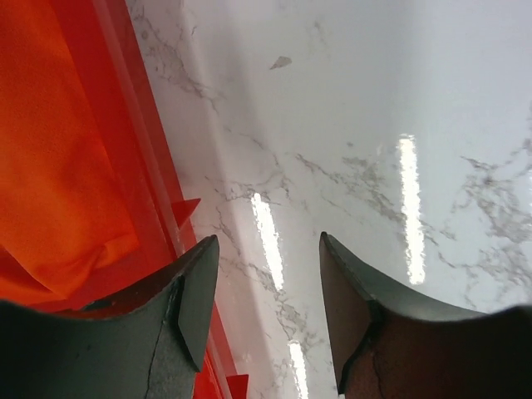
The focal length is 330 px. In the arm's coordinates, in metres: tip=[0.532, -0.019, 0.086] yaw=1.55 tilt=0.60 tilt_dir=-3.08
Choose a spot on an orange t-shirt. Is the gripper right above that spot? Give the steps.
Orange t-shirt: pixel (57, 157)
Going straight down, the gripper lands at: (274, 202)
Error right in the image ≈ -0.105 m
Error up in the image ≈ 0.036 m
Image right, in the arm's axes = (cos(yaw), sin(yaw)) = (cos(1.55), sin(1.55)) = (0.021, 1.000)
Image up, in the arm's axes = (-sin(yaw), cos(yaw)) = (-1.000, 0.021)
Move = error right × image right + error up × image up = -0.105 × (0.021, 1.000) + 0.036 × (-1.000, 0.021) = (-0.038, -0.104) m
Target = tip + move = (0.532, -0.019) + (-0.038, -0.104) = (0.494, -0.123) m
Length of the move = √((-0.038)² + (-0.104)²) = 0.111 m
Lined up (within 0.02 m)? 0.111 ≥ 0.02, so no
